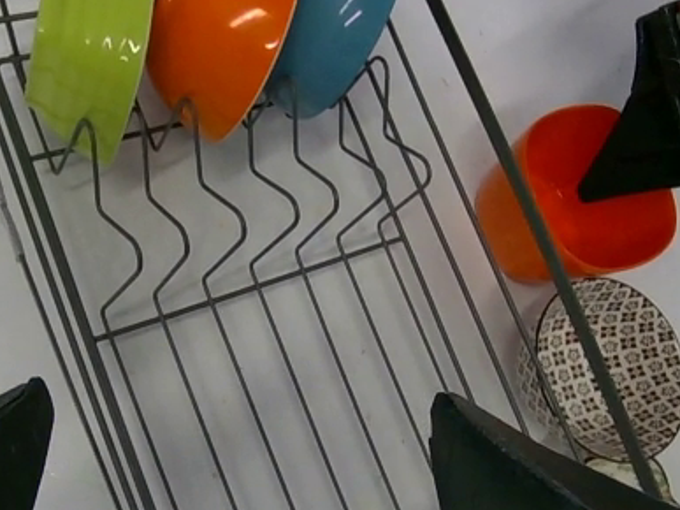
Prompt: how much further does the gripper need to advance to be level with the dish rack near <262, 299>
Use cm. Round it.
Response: ~20cm

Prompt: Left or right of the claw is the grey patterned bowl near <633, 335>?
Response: right

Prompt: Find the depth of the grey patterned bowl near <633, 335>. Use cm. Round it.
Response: ~46cm

